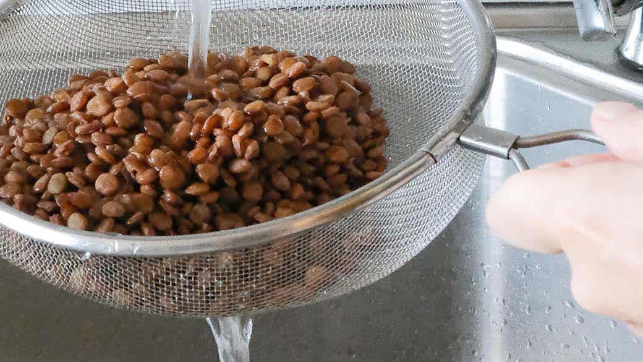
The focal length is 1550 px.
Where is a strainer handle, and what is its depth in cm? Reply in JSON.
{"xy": [518, 142], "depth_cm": 52.2}
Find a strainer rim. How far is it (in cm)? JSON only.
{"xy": [240, 233], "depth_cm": 50.5}
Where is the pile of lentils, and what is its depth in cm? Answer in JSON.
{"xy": [187, 146], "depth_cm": 58.2}
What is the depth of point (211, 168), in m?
0.562
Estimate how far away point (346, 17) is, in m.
0.693
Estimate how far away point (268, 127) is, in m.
0.576
